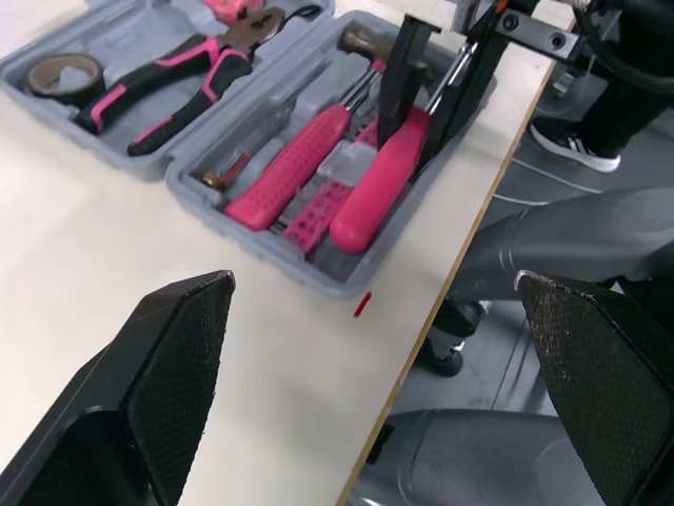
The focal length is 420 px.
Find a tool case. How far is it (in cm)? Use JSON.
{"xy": [302, 74], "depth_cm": 27.2}
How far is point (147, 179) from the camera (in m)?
0.236
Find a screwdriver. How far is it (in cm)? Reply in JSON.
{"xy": [260, 205], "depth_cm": 21.7}
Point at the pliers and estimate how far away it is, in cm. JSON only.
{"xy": [225, 53], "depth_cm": 27.0}
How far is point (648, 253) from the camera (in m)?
0.346
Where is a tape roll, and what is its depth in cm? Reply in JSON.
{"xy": [43, 78], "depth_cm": 25.1}
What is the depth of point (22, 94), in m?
0.238
